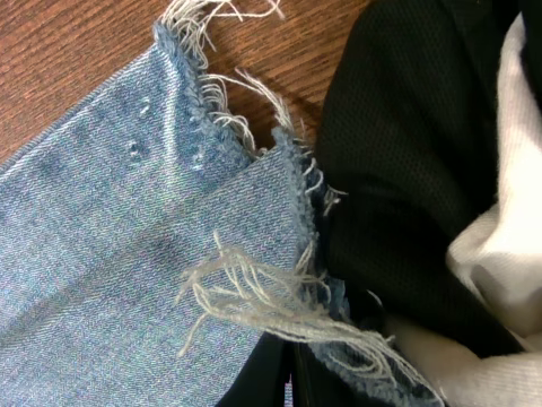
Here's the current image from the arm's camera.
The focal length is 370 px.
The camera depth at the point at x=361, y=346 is 0.076m.
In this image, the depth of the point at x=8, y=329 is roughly 0.133m.
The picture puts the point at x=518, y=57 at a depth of 0.067m.
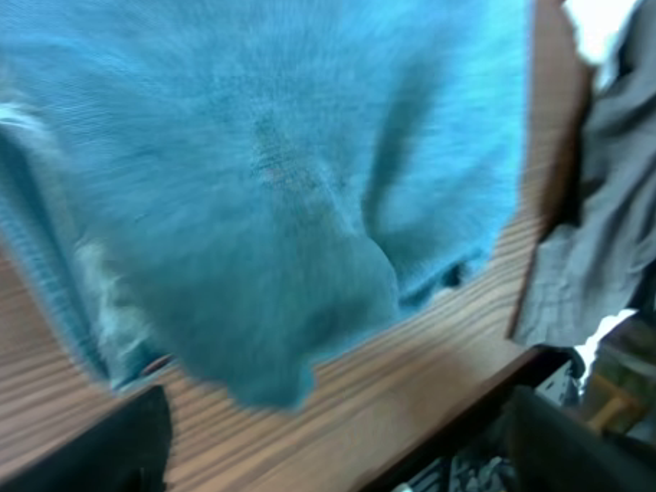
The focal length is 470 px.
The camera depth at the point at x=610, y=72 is 0.356m.
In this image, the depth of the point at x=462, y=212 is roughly 0.223m.
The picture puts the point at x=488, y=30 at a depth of 0.194m.
